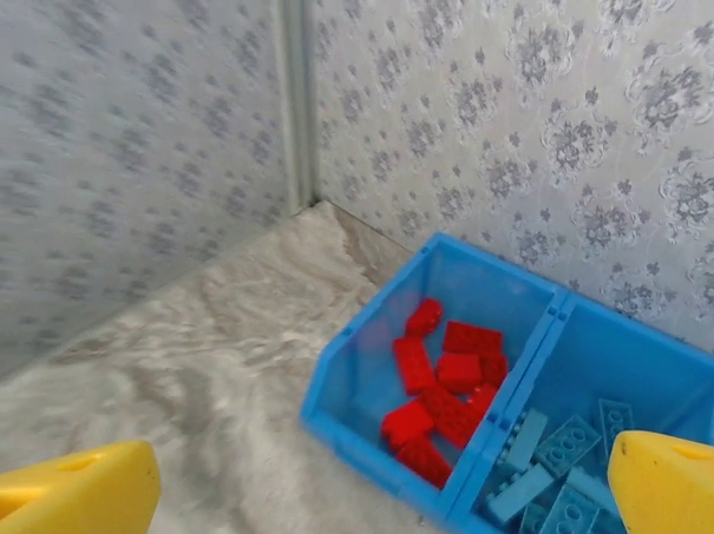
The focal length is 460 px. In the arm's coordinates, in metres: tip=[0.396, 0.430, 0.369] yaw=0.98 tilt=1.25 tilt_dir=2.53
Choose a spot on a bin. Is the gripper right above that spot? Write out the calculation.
Bin: pixel (360, 330)
Spot straight below the gripper: below the image
Error right in the image ≈ -0.008 m
Error up in the image ≈ 0.232 m
Image right, in the arm's axes = (cos(yaw), sin(yaw)) = (cos(0.98), sin(0.98)) = (0.557, 0.830)
Image up, in the arm's axes = (-sin(yaw), cos(yaw)) = (-0.830, 0.557)
Move = error right × image right + error up × image up = -0.008 × (0.557, 0.830) + 0.232 × (-0.830, 0.557) = (-0.197, 0.123) m
New position = tip + move = (0.396, 0.430) + (-0.197, 0.123) = (0.199, 0.553) m
Length of the move = √((-0.197)² + 0.123²) = 0.232 m
Lined up (within 0.02 m)? 0.232 ≥ 0.02, so no
